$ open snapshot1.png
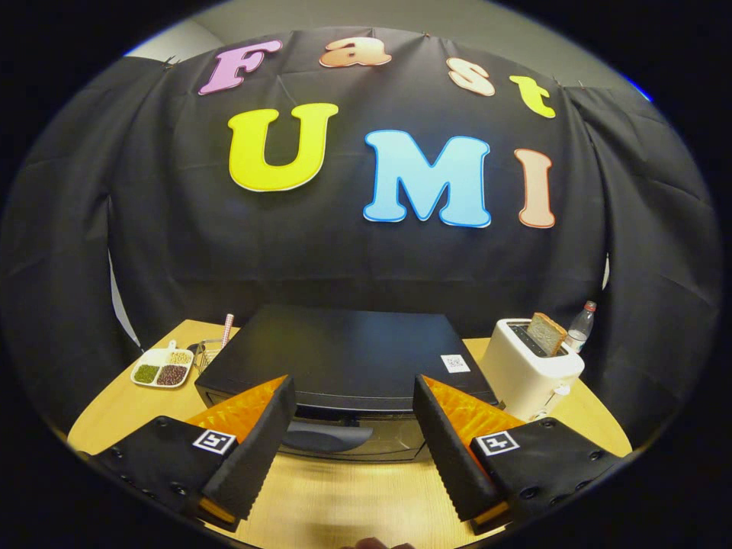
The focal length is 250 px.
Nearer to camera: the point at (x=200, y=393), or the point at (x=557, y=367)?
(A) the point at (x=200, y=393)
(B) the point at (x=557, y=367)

(A)

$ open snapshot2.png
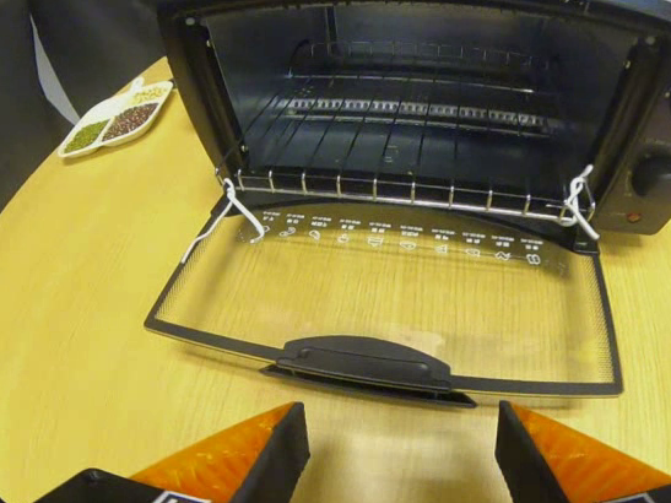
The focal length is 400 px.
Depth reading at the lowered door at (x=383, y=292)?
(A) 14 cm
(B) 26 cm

(B)

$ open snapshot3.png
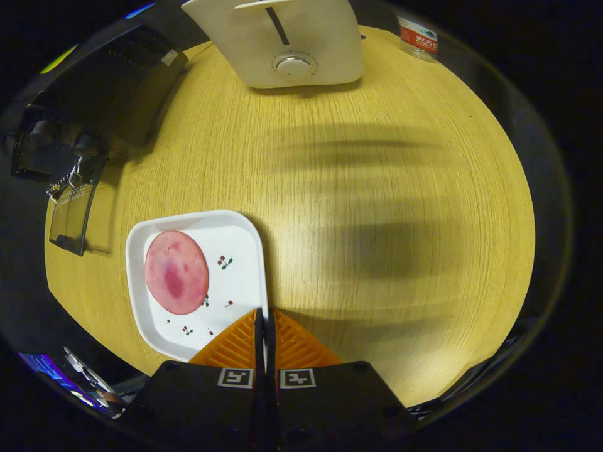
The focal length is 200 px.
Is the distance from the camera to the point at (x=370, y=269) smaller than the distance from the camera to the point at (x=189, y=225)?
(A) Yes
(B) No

(A)

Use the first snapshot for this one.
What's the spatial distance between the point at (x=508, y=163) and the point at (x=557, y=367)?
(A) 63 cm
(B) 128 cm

(A)

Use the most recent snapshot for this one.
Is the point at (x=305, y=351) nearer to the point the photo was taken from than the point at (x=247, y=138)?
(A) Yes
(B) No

(A)

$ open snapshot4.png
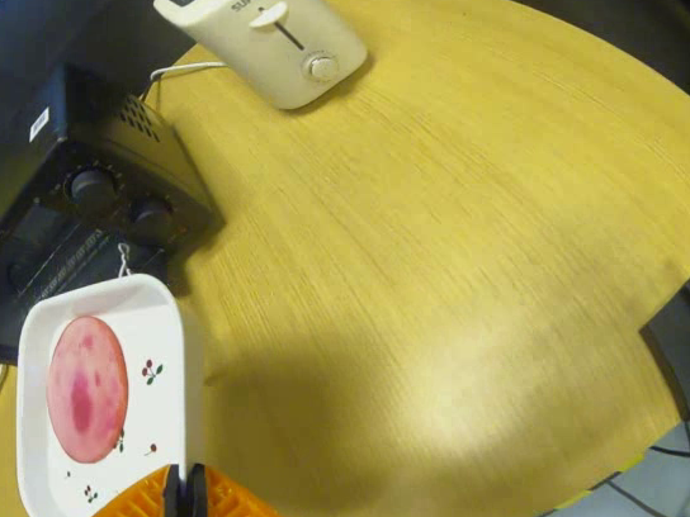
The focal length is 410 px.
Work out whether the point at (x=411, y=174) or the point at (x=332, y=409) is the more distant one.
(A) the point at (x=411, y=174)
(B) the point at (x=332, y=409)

(A)

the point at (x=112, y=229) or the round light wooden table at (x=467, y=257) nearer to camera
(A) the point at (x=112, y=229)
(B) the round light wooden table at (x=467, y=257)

(B)

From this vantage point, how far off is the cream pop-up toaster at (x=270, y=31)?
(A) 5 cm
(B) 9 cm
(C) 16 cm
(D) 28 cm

(D)

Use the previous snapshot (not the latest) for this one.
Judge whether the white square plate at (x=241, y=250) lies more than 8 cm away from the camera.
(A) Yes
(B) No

(A)

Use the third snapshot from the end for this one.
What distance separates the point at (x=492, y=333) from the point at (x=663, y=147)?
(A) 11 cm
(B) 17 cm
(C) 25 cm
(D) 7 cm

(B)

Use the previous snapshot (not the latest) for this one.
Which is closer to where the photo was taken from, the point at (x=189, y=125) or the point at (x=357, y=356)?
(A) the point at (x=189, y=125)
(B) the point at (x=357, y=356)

(B)

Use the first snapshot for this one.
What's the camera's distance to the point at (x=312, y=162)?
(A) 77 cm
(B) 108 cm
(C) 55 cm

(C)

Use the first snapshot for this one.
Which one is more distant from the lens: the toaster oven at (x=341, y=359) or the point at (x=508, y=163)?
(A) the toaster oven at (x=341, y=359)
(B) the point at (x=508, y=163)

(B)

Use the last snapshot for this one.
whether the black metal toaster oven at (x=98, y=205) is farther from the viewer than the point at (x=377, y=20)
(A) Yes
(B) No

(B)

